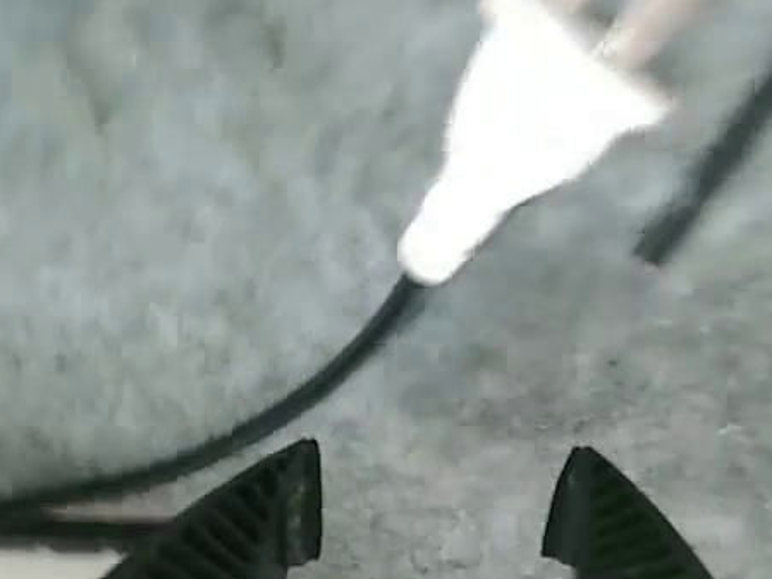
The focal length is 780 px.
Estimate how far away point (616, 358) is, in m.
0.14
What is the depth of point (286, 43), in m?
0.11
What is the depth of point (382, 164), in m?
0.12
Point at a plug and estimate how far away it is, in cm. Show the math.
Pixel: (554, 86)
Endpoints: (464, 74), (633, 131)
Size in the image = √((633 - 464)² + (131 - 74)²) = 178 px
Actual size ≈ 2.6 cm
Distance from the camera = focal length × actual size / size in the image = 780 × 2.6 / 178 = 11.4 cm
